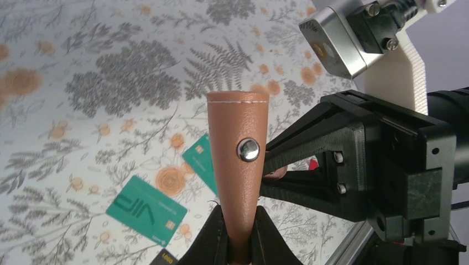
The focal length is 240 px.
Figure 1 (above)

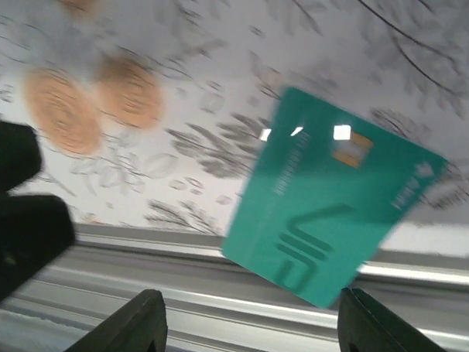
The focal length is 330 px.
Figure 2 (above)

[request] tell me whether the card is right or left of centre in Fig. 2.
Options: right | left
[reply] right
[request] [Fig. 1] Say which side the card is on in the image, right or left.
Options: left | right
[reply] left
